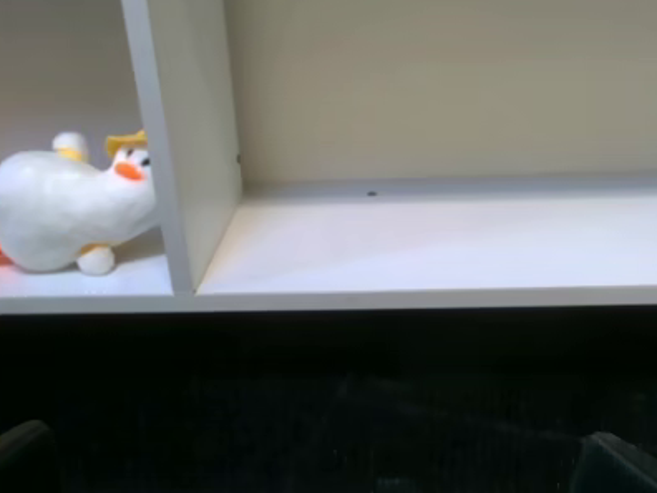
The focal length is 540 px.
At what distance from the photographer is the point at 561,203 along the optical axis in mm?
428

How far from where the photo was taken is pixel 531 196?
440 mm

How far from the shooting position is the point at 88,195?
326mm

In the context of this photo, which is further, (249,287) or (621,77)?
(621,77)

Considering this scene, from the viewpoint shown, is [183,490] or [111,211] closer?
[183,490]

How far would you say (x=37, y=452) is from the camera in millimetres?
88

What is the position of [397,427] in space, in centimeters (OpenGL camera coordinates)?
(4.1, -10.7, -31.7)

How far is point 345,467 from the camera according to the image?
294 millimetres

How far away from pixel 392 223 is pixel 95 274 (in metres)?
0.21

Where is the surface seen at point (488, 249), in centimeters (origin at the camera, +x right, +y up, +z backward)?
(10.6, -0.3, -36.0)

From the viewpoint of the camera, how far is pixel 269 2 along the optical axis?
16.68 inches

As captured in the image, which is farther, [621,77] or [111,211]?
[621,77]

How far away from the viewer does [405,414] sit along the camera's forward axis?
32.5cm

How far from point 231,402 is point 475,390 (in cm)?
15.4

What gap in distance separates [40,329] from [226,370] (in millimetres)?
163

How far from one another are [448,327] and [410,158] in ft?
0.56

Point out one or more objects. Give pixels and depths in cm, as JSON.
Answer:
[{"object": "white divider", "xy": [180, 123], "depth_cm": 30.8}]

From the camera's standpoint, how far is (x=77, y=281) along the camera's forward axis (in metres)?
0.33
